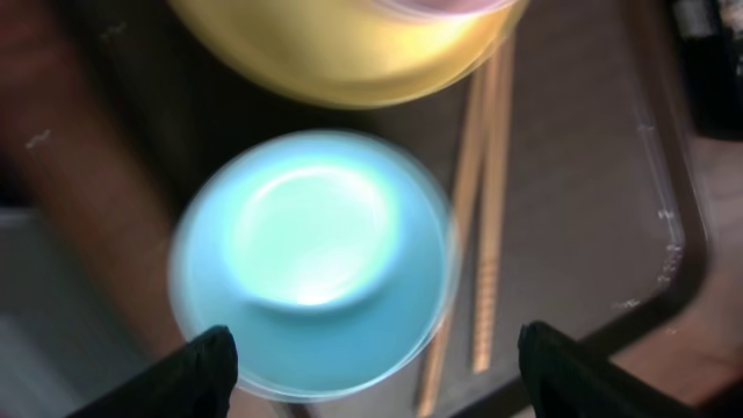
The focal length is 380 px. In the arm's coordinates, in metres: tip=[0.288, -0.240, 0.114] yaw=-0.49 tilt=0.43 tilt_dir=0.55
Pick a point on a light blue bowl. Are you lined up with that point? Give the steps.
Light blue bowl: at (314, 262)
Going straight down, the gripper lands at: (323, 251)
Error right in the image ≈ -0.006 m
Error up in the image ≈ -0.006 m
Image right, in the arm's axes = (cos(yaw), sin(yaw)) = (cos(-0.49), sin(-0.49)) = (0.882, -0.471)
Image up, in the arm's axes = (-sin(yaw), cos(yaw)) = (0.471, 0.882)
Move = error right * image right + error up * image up = -0.006 * (0.882, -0.471) + (-0.006) * (0.471, 0.882) = (-0.008, -0.002) m
New position = tip + move = (0.288, -0.240) + (-0.008, -0.002) = (0.280, -0.242) m
Distance to move = sqrt((-0.008)^2 + (-0.002)^2) = 0.008 m
Lined up (within 0.02 m)? 0.008 < 0.02, so yes
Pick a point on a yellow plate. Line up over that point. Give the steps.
Yellow plate: at (341, 56)
Going straight down, the gripper lands at: (323, 251)
Error right in the image ≈ 0.008 m
Error up in the image ≈ 0.105 m
Image right, in the arm's axes = (cos(yaw), sin(yaw)) = (cos(-0.49), sin(-0.49)) = (0.882, -0.471)
Image up, in the arm's axes = (-sin(yaw), cos(yaw)) = (0.471, 0.882)
Move = error right * image right + error up * image up = 0.008 * (0.882, -0.471) + 0.105 * (0.471, 0.882) = (0.057, 0.089) m
New position = tip + move = (0.288, -0.240) + (0.057, 0.089) = (0.345, -0.151) m
Distance to move = sqrt(0.057^2 + 0.089^2) = 0.106 m
Lined up to begin with (within 0.02 m)? 0.106 >= 0.02, so no
